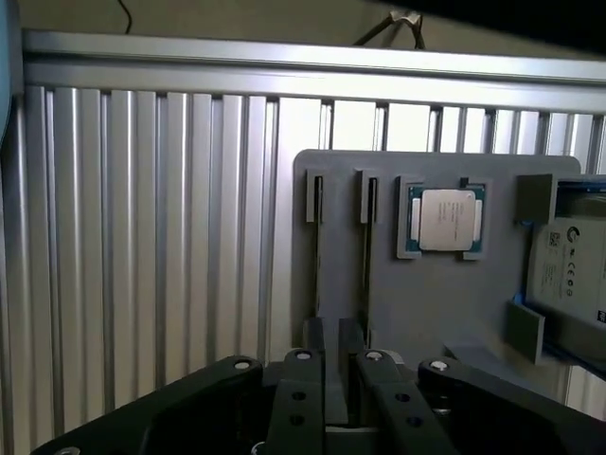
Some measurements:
> Give an estimate of the distance between the cpu near x=447, y=220 and the grey holder near x=445, y=304. Measure in mm. A rough figure will do. Say it as you would aloud.
Sixty-six millimetres
> Estimate the camera's range to the grey holder near x=445, y=304. Measure in mm. A rough figure will do. Say it as you would aloud.
Two hundred seventy-eight millimetres
> what is distance of the cpu near x=447, y=220 to the camera
Measure in mm. A rough figure will do. Say it as you would aloud.
Two hundred fifty-seven millimetres
> Not the pixel distance, the real one: how far is the ram near x=367, y=248 from point x=18, y=407, in mm? A rough figure will do. Say it as you would aloud.
Two hundred ninety-eight millimetres
> What distance is point x=350, y=146 from the camera at, in mm? A rough figure will do. Say it as you would aloud.
Two hundred seventy-three millimetres
> How far off is point x=18, y=407 from whoever took this picture, in mm? A rough figure will do. Say it as you would aloud.
Two hundred eighty-nine millimetres
> How far off is the ram near x=367, y=248 from whoever took this picture, in mm? A rough figure will do. Say it as you would aloud.
Two hundred sixty-seven millimetres
